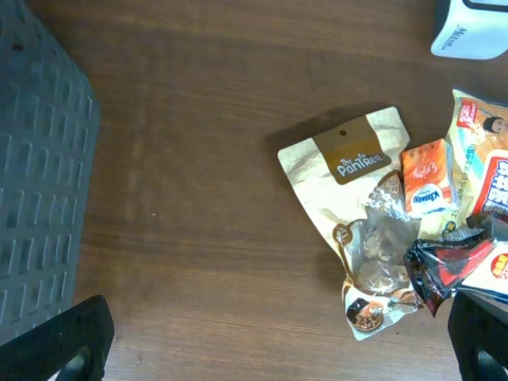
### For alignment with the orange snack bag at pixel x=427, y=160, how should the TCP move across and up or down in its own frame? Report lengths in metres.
0.153m right, 0.059m down

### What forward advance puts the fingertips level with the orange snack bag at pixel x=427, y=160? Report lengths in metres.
roughly 0.271m

